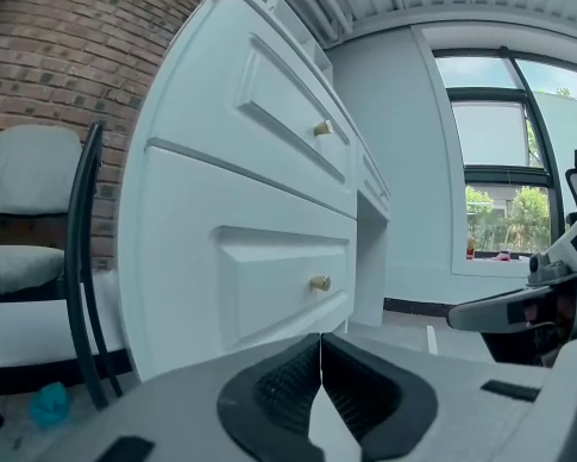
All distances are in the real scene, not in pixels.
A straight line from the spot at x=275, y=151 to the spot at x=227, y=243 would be 109 millimeters long.
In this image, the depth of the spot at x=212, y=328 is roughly 125 millimeters.
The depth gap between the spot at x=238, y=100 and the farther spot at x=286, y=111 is 50 millimeters.
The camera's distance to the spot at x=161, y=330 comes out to 96 millimeters.
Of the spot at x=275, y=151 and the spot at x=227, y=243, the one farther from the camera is the spot at x=275, y=151.
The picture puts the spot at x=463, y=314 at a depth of 115 millimeters.
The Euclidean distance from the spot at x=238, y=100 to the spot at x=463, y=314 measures 299 millimeters.
